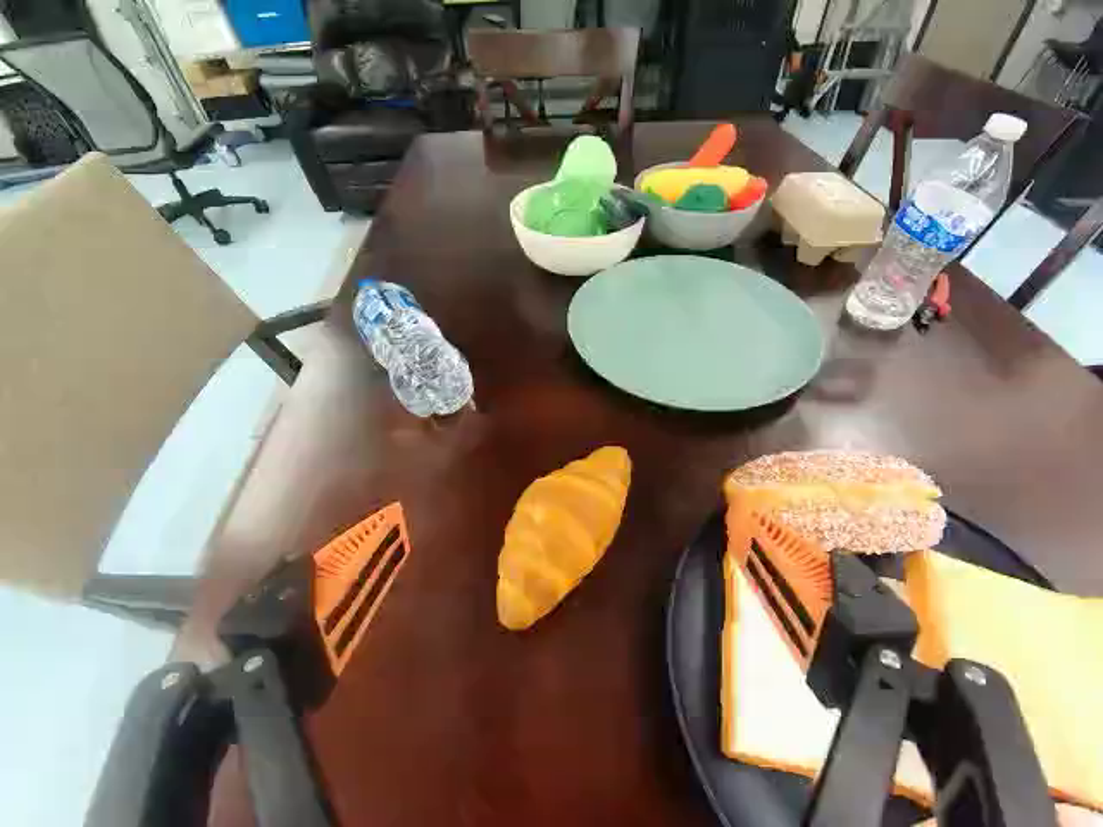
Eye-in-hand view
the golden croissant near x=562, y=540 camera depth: 24 centimeters
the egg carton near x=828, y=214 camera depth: 48 centimeters
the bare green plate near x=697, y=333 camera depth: 42 centimeters
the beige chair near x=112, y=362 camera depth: 46 centimeters
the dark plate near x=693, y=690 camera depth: 22 centimeters
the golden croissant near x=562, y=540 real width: 6 centimeters
